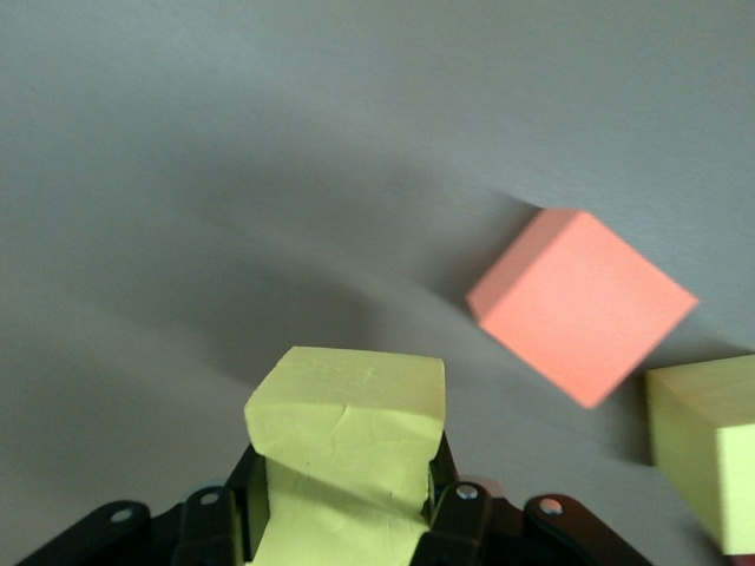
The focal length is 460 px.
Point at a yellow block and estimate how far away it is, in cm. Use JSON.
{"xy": [701, 403], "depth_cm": 20.7}
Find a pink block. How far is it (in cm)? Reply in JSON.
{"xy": [572, 300], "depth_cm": 18.3}
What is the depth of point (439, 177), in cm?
23.8
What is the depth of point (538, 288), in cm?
18.4
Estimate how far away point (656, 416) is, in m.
0.24
